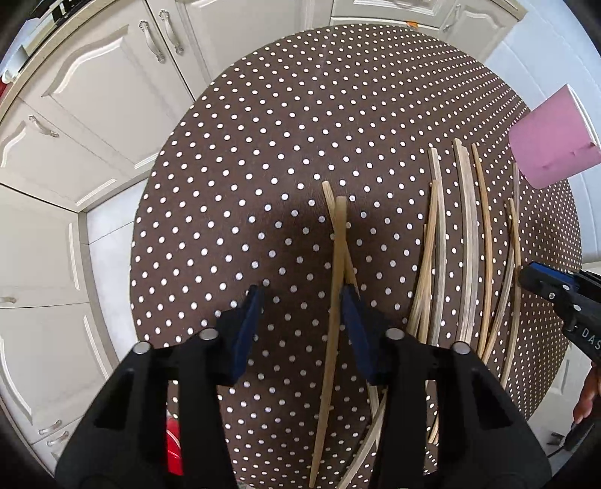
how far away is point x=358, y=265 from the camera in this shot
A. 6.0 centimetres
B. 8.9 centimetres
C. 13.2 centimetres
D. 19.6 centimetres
C.
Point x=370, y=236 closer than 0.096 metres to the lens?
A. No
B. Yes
A.
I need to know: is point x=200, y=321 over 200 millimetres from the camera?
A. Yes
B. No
B.
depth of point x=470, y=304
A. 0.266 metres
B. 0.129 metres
B.
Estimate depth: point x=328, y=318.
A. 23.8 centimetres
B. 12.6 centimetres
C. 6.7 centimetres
B.
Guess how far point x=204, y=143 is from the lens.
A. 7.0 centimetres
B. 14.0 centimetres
B.
